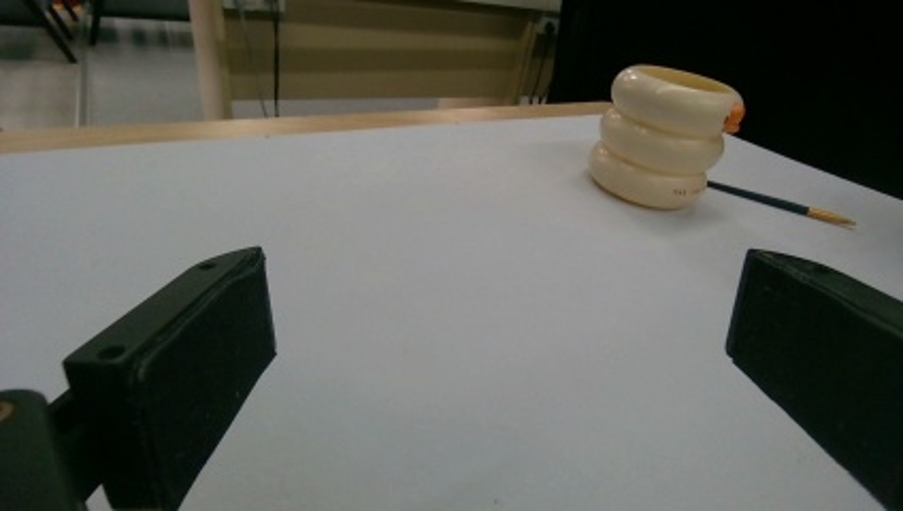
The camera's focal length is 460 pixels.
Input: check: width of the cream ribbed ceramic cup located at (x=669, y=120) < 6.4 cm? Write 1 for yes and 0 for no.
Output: 0
